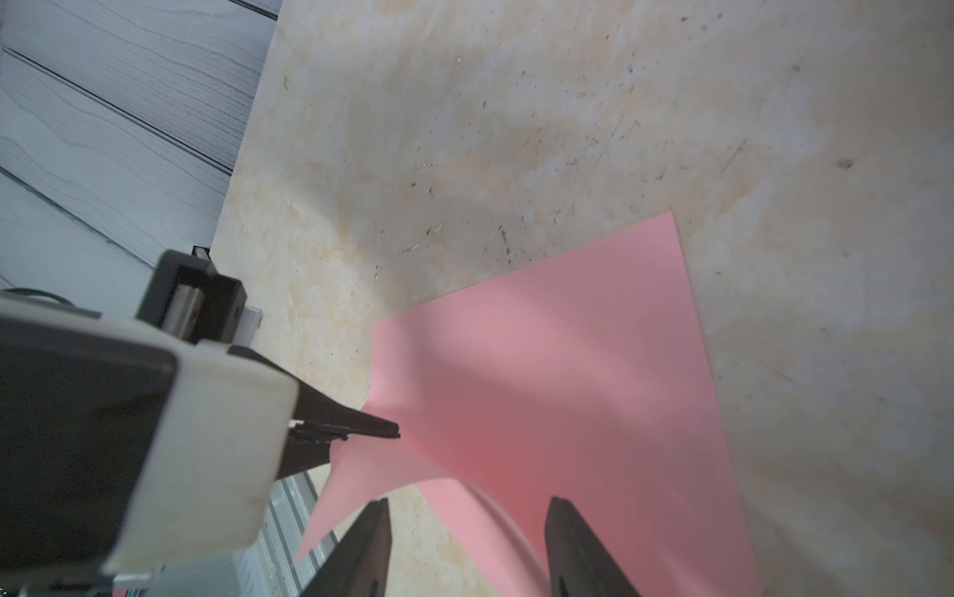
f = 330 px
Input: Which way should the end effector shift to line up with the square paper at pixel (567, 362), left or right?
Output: right
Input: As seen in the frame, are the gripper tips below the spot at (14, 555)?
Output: no
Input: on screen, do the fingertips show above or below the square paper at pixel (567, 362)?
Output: below
